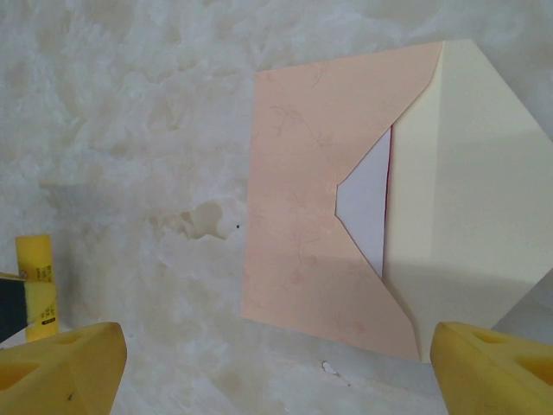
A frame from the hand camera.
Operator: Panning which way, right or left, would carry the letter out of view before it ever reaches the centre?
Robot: left
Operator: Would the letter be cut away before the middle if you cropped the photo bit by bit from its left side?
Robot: no
